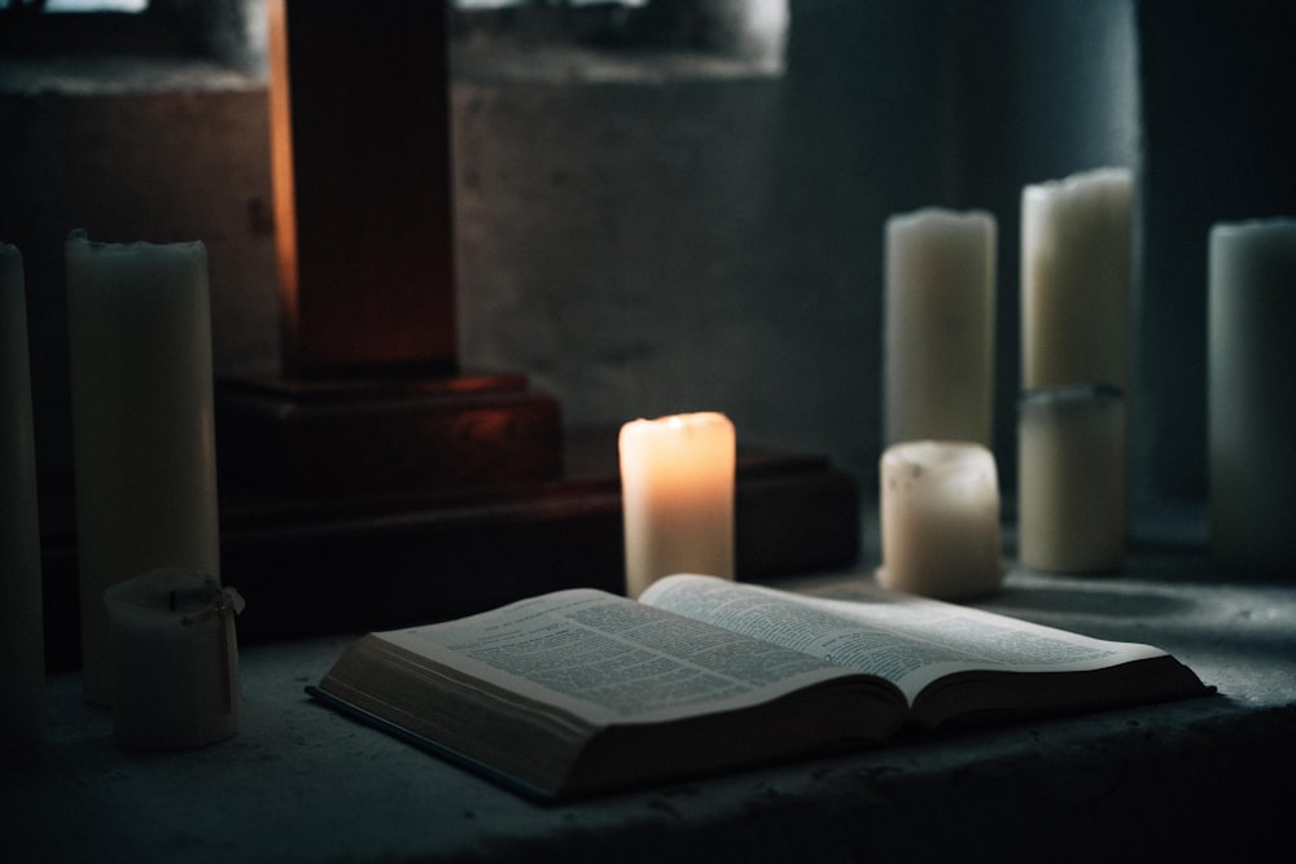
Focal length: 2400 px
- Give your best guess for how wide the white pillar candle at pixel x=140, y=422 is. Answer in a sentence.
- The white pillar candle at pixel x=140, y=422 is roughly 6.6 cm across.
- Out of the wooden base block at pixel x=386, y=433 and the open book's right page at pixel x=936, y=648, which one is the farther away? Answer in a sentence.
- Of the wooden base block at pixel x=386, y=433 and the open book's right page at pixel x=936, y=648, the one with the larger depth is the wooden base block.
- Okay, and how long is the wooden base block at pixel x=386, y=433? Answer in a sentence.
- Physically, the wooden base block at pixel x=386, y=433 is about 20.1 cm in length.
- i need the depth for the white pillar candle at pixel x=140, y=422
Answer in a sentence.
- Seen from the camera, the white pillar candle at pixel x=140, y=422 lies at a depth of 116.1 cm.
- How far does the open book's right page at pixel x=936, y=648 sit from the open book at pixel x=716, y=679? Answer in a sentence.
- As the crow flies, the open book at pixel x=716, y=679 to the open book's right page at pixel x=936, y=648 is 12.1 cm.
